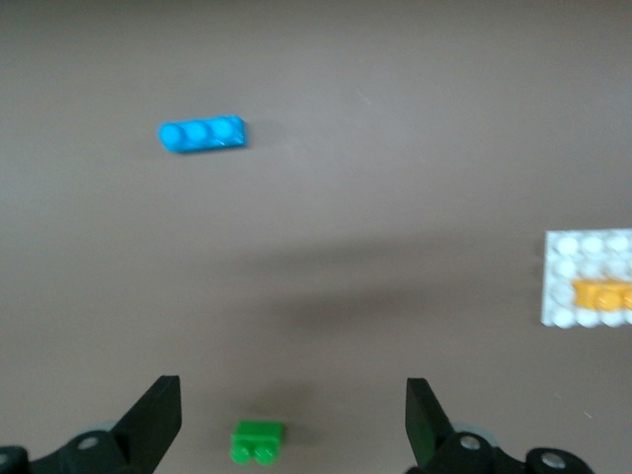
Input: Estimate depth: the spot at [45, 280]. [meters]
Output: 0.533 m
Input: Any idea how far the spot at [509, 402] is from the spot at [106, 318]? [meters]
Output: 0.586 m
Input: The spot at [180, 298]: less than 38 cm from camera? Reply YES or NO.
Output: NO
